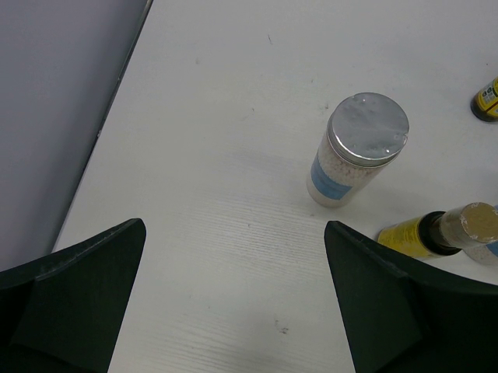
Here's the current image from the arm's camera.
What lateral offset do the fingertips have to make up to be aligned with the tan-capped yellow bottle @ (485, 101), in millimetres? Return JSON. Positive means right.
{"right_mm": 288}
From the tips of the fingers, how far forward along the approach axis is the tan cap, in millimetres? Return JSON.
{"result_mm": 24}
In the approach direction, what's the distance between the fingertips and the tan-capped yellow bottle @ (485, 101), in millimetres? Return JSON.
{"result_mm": 228}
